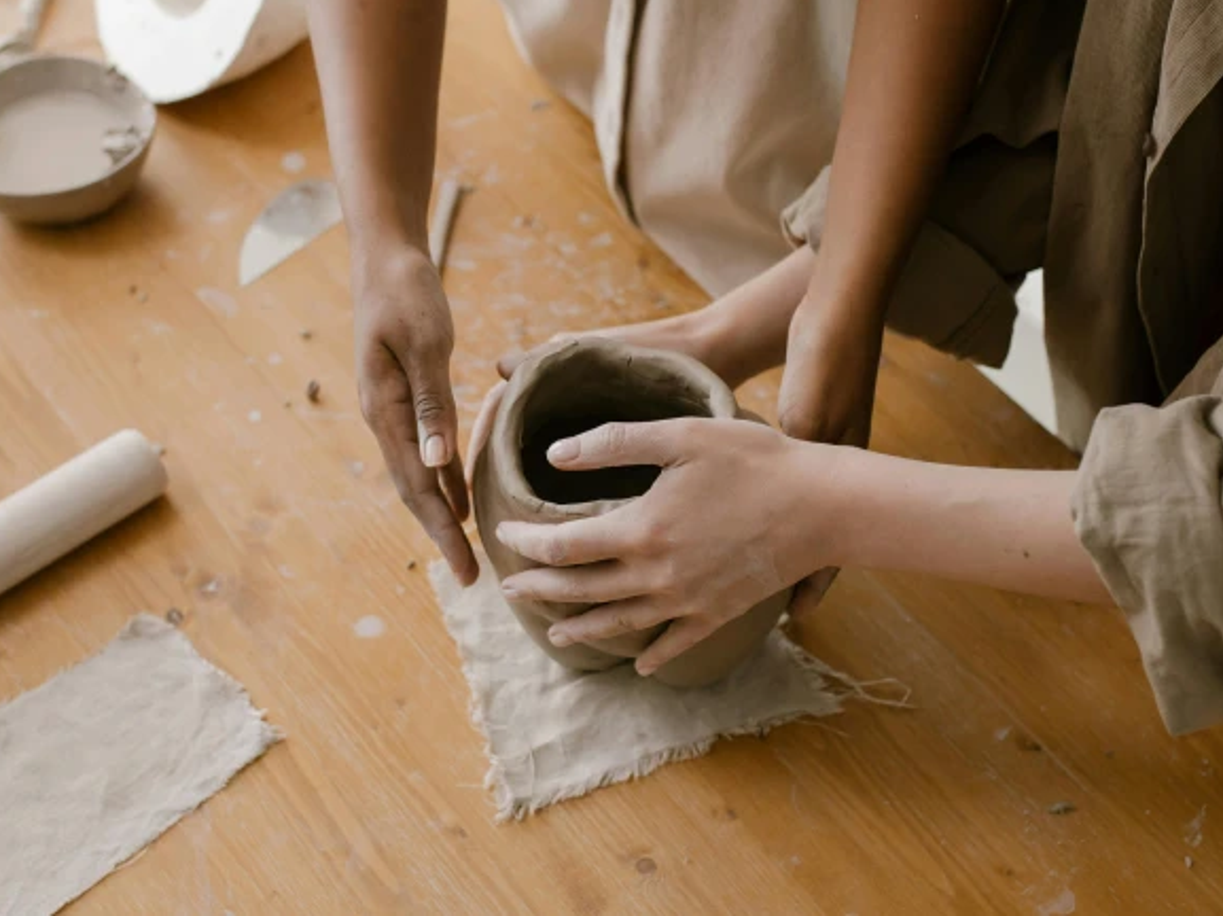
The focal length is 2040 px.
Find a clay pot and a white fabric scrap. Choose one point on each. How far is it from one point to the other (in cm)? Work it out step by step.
Clay pot: pixel (566, 497), depth ≈ 106.6 cm
White fabric scrap: pixel (613, 702), depth ≈ 110.5 cm
Difference in the image plane ≈ 11.7 cm
Depth difference = 110.5 - 106.6 = 3.9 cm
Straight-line distance = √(difference in the image plane² + depth difference²) = √(11.7² + 3.9²) = 12.3 cm
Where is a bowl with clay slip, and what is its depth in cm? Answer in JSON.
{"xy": [49, 138], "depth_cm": 137.7}
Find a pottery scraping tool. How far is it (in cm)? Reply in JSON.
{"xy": [289, 225], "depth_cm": 134.4}
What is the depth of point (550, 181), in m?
1.365
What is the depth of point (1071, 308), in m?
1.137
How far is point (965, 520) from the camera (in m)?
0.979
